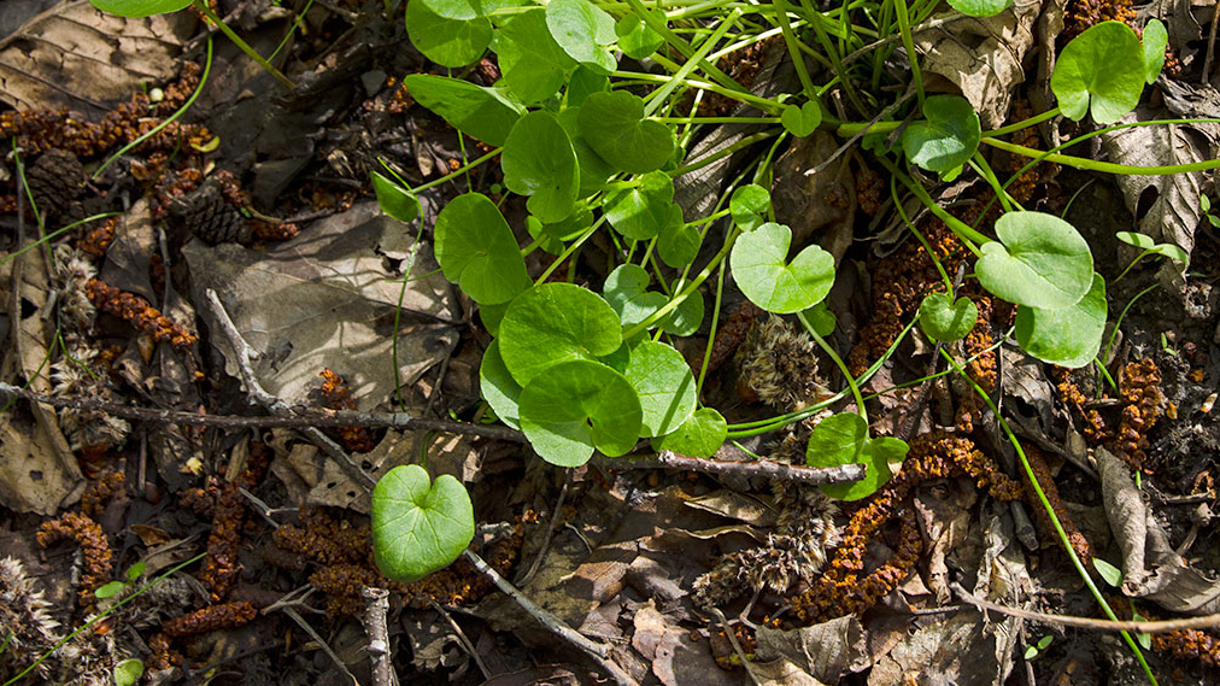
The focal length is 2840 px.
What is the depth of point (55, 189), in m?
0.958
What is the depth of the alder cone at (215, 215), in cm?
94.5
